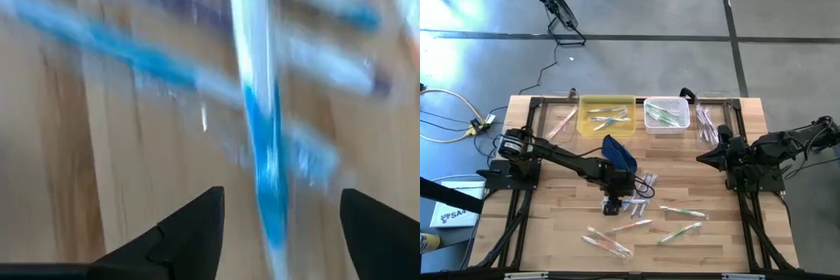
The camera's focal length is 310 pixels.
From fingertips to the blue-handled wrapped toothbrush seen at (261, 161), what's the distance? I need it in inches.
0.8
